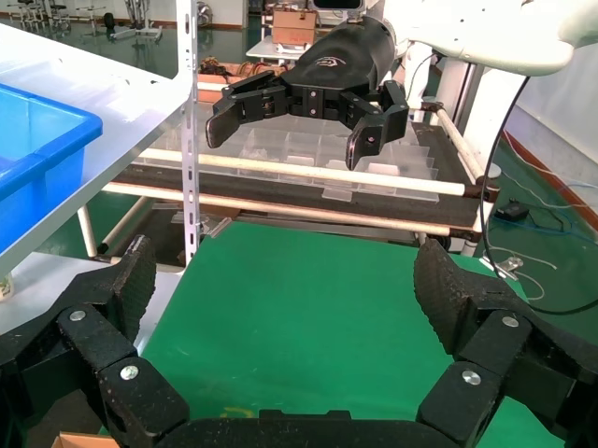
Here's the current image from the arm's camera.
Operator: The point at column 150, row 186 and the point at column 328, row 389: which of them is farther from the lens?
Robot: the point at column 150, row 186
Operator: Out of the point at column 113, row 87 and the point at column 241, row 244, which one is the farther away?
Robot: the point at column 241, row 244
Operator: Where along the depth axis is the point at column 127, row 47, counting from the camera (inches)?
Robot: 179.2 inches
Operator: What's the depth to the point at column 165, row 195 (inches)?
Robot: 39.9 inches
